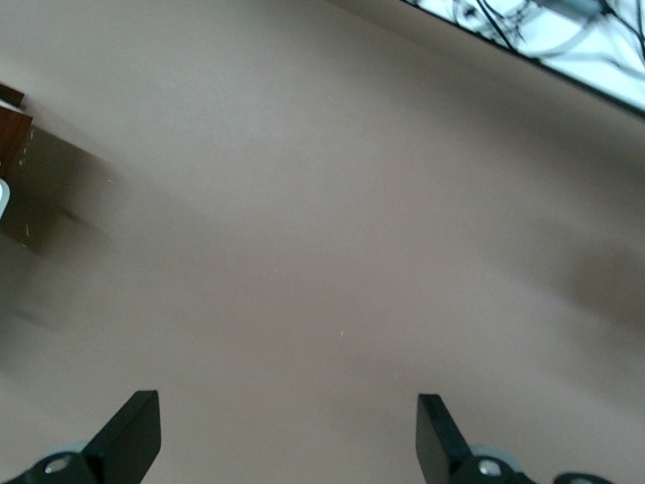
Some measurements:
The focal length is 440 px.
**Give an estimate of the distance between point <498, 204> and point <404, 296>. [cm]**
18cm

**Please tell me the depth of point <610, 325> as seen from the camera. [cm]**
60cm

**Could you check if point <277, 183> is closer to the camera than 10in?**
no

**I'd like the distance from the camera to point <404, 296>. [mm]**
615mm

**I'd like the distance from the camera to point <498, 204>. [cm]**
60cm

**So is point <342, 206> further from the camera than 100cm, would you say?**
no

